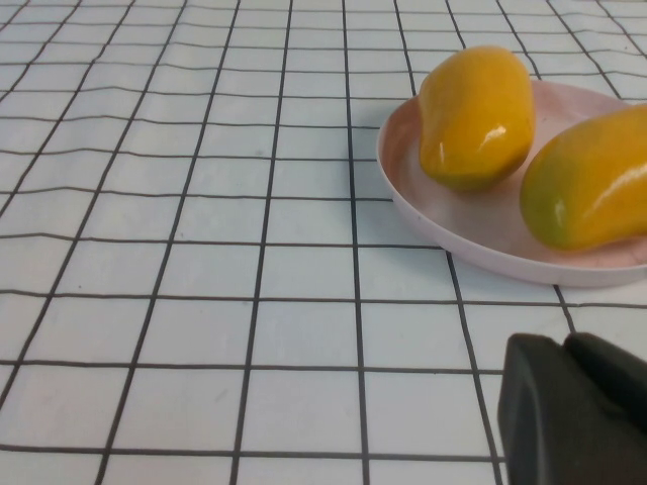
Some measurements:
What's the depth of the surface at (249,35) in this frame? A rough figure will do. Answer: approx. 50 cm
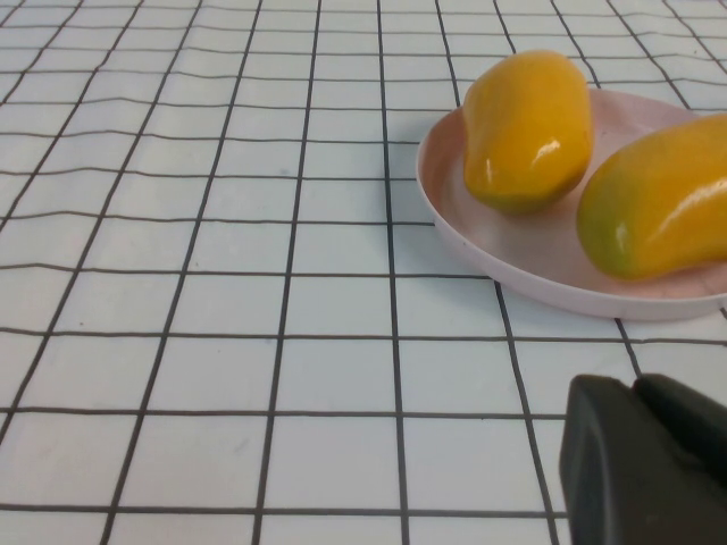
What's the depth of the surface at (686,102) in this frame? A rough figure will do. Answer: approx. 43 cm
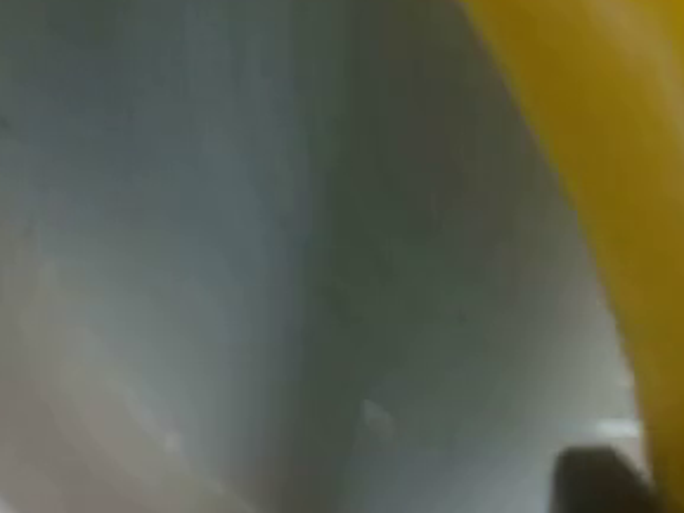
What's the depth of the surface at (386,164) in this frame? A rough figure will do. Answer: approx. 17 cm
